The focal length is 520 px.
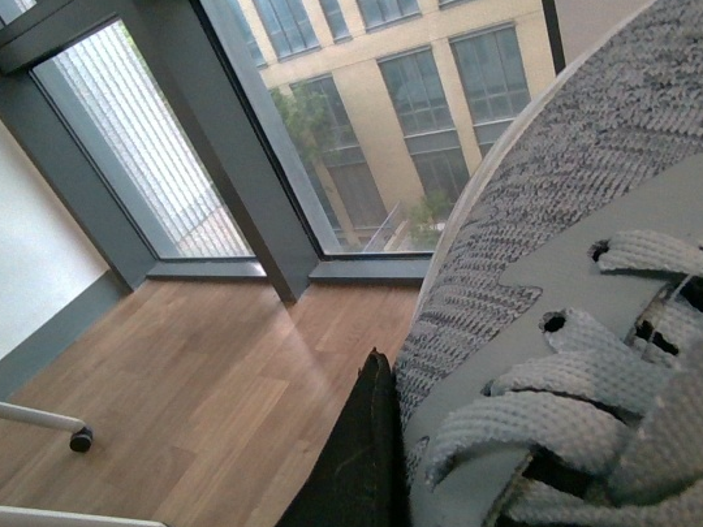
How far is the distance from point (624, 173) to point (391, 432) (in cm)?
5.4

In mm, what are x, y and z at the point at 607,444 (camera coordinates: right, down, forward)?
(30, 21, 60)

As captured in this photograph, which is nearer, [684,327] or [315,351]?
[684,327]

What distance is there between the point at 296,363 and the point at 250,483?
0.314 metres

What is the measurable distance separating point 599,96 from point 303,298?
1.331 meters

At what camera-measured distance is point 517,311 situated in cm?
7.7

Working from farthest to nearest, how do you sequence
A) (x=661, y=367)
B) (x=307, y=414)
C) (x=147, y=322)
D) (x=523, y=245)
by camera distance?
(x=147, y=322), (x=307, y=414), (x=523, y=245), (x=661, y=367)

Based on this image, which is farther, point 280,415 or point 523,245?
point 280,415

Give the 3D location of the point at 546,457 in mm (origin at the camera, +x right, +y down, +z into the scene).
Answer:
(23, 23, 63)

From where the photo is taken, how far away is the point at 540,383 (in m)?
0.066

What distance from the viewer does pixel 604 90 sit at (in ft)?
0.306

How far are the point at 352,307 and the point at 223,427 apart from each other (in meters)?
0.414

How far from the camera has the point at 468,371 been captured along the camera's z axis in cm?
7.6

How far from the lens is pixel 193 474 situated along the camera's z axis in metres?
0.968

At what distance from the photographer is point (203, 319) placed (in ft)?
4.903

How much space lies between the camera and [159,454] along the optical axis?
104.8 centimetres

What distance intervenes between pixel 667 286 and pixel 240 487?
0.949m

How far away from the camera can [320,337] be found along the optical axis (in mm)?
1220

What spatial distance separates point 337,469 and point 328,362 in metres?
1.081

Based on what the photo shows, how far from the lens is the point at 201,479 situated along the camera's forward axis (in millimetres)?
950

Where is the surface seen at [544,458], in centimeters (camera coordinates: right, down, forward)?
(2.3, 2.4, 6.3)

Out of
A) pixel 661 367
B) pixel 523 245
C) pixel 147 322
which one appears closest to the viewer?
pixel 661 367

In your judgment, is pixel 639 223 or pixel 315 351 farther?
pixel 315 351
